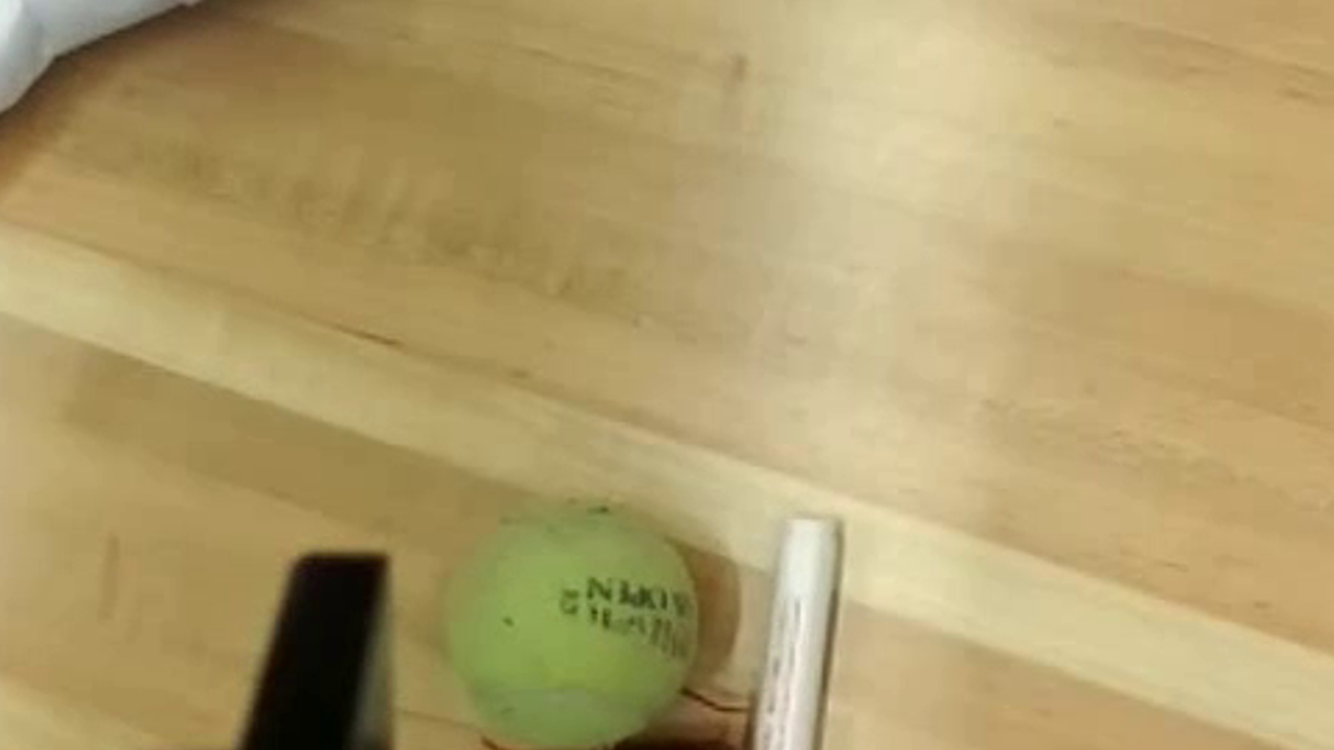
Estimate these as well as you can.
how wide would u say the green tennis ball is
The real-world width of the green tennis ball is close to 6.3 centimetres.
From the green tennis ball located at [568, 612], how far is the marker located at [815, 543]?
A straight line from the green tennis ball located at [568, 612] to the marker located at [815, 543] would be 7.3 centimetres long.
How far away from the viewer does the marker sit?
The depth of the marker is 52.5 centimetres.
